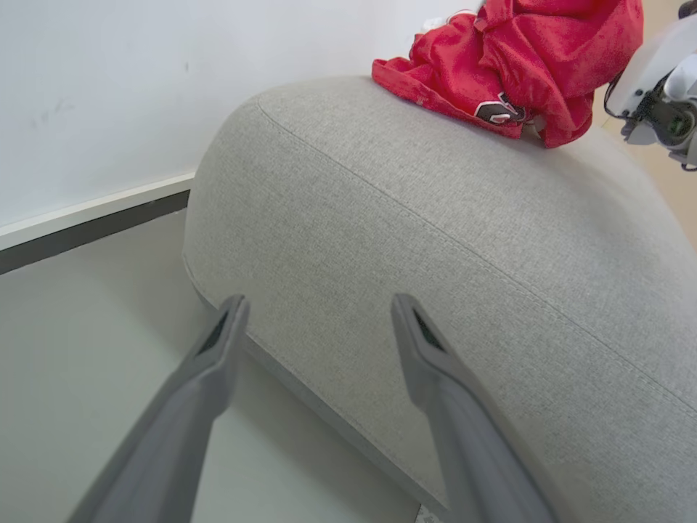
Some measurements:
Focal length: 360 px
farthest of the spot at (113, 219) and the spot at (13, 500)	the spot at (113, 219)
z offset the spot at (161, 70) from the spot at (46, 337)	7.2 cm
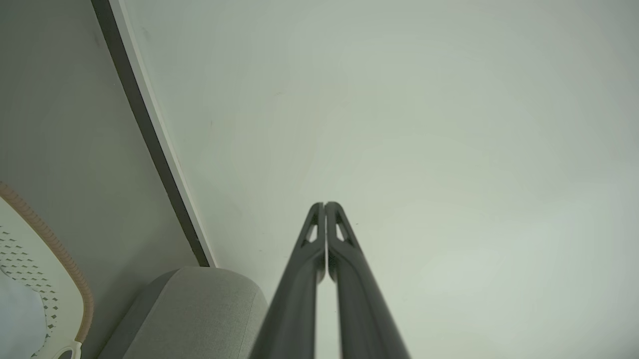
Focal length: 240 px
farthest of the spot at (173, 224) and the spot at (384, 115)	the spot at (173, 224)
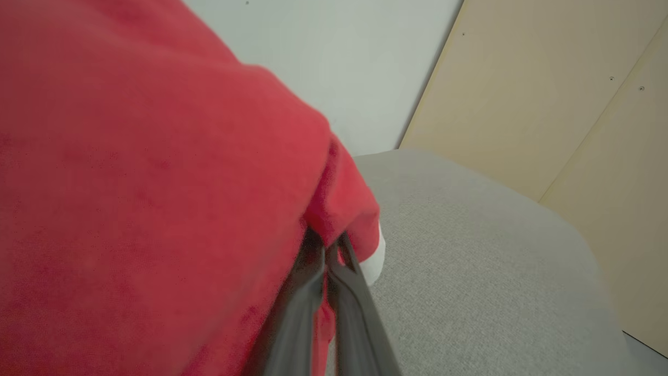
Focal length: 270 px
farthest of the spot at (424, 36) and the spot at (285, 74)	the spot at (424, 36)
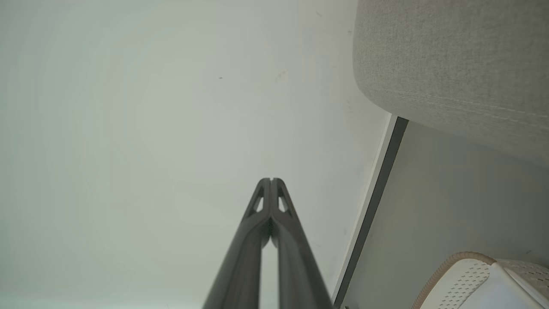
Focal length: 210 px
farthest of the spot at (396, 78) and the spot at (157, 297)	the spot at (157, 297)
